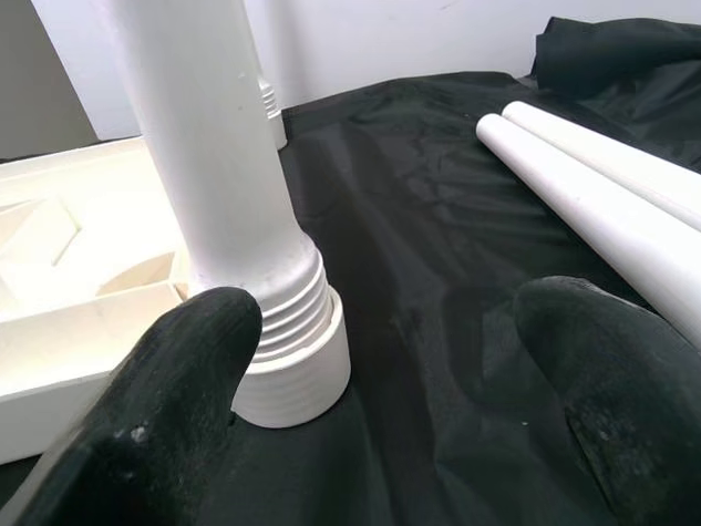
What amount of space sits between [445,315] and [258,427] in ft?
0.35

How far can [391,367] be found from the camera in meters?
0.21

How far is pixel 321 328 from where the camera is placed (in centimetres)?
17.1

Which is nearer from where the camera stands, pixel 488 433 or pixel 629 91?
pixel 488 433

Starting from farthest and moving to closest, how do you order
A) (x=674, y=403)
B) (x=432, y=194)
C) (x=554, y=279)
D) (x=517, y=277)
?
(x=432, y=194) > (x=517, y=277) > (x=554, y=279) > (x=674, y=403)

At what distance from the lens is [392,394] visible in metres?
0.20

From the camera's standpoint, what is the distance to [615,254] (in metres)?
0.21

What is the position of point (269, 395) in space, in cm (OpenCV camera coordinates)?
(-3.1, 5.1, 17.2)

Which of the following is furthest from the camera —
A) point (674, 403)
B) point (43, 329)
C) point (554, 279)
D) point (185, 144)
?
point (43, 329)

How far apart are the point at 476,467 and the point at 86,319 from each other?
16.5 centimetres

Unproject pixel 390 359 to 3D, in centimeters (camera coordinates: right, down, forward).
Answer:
(1.9, 4.6, 21.4)

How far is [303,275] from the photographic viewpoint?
15.9 centimetres

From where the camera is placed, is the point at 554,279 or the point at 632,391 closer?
the point at 632,391

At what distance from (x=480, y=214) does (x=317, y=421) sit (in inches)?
7.64

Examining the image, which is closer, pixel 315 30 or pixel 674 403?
pixel 674 403

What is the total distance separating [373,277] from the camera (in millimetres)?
271

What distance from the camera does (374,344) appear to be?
0.22 m

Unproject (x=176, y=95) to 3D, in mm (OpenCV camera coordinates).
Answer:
(-47, -46, 121)

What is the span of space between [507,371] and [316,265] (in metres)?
0.10

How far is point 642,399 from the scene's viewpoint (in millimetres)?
62

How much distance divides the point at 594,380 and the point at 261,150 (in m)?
0.11

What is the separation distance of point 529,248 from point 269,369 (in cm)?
18.6

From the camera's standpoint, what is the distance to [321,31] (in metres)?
0.63
